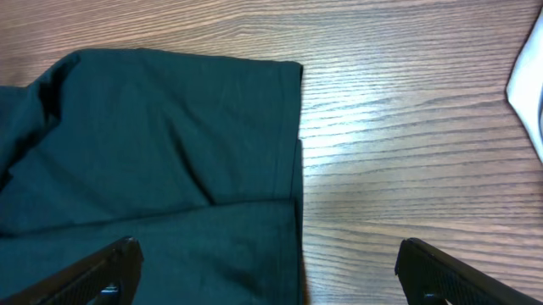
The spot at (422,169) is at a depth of 25.8 centimeters.
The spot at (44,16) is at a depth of 36.7 centimeters.
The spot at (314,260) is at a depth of 27.9 centimeters.
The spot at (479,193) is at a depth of 24.7 centimeters.
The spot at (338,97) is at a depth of 27.7 centimeters.
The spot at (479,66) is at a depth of 24.9 centimeters.
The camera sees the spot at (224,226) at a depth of 29.7 centimeters.
